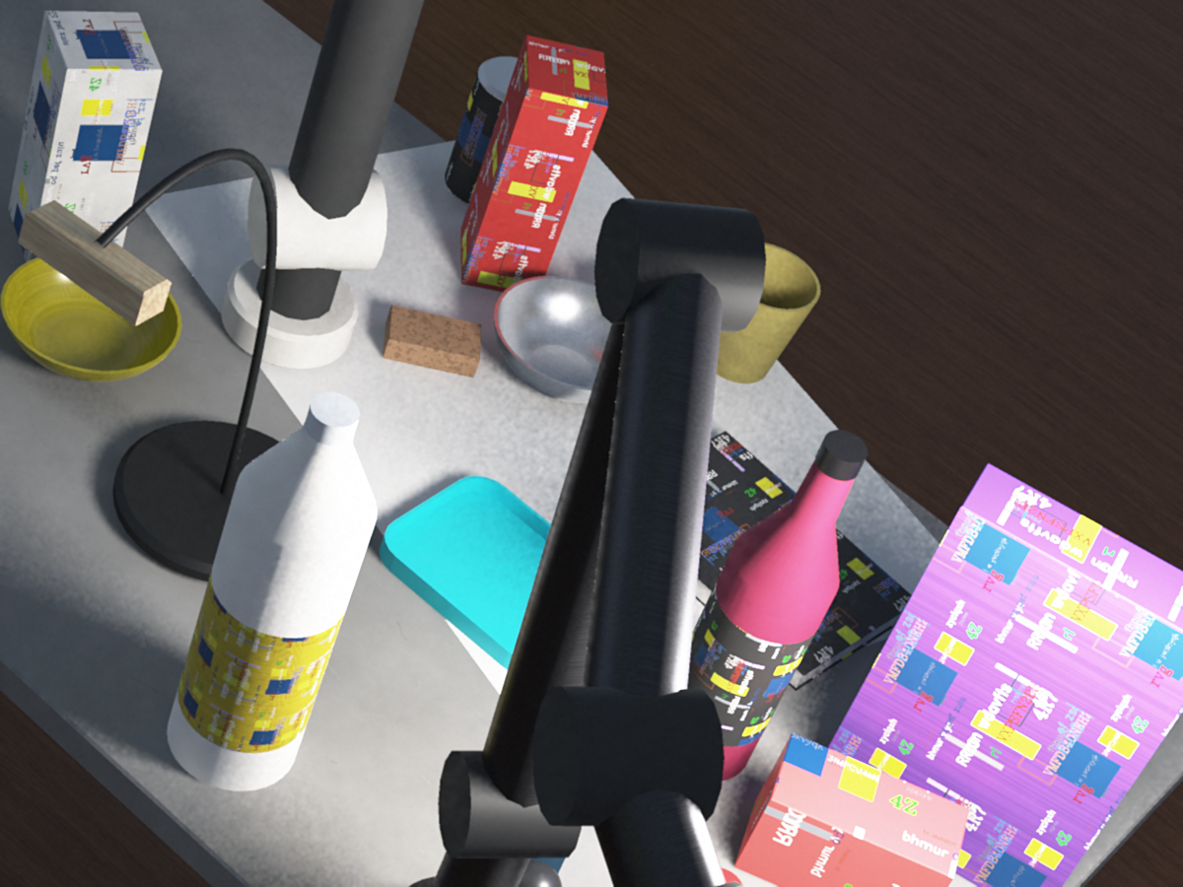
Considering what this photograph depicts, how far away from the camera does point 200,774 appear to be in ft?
5.604

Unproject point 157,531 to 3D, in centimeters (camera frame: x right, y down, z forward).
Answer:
(-30.7, 6.2, 183.5)

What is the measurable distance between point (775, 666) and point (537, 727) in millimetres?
563

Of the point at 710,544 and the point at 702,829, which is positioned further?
the point at 710,544

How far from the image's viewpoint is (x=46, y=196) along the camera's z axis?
6.471 feet

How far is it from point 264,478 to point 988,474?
479 millimetres

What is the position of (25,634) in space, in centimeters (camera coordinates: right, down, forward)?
(-38.3, 12.9, 175.8)

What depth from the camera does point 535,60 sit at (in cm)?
205.6

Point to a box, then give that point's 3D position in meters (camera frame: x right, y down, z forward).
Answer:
(532, 164), at (-0.047, -0.223, 2.076)

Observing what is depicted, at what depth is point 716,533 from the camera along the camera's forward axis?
6.574 ft

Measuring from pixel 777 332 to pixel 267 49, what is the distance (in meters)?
0.546

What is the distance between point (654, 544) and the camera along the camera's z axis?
123.9 cm

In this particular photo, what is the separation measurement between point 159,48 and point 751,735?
0.865 m

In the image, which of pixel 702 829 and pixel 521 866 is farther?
pixel 521 866

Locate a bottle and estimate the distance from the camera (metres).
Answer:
(274, 603), 1.593 metres

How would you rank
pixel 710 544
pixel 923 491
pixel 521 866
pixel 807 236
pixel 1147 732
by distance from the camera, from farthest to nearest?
1. pixel 807 236
2. pixel 923 491
3. pixel 710 544
4. pixel 1147 732
5. pixel 521 866

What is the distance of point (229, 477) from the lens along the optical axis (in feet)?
6.126

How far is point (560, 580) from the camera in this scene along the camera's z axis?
144.4 centimetres

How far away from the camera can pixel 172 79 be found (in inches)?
88.40
